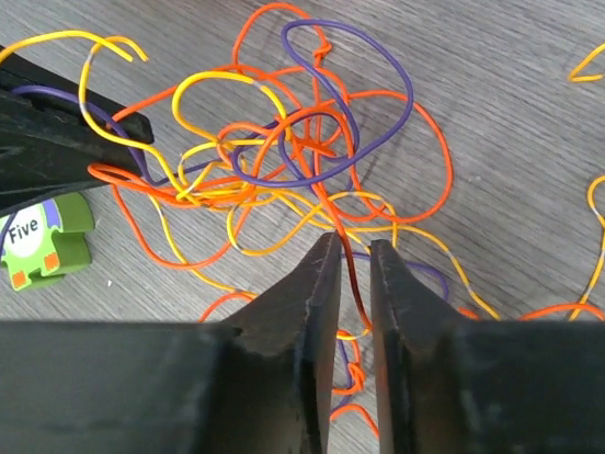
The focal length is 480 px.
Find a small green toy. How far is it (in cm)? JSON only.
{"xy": [45, 250], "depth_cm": 23.3}
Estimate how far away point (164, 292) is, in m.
0.230
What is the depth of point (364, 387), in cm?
19.4
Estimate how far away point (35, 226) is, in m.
0.235
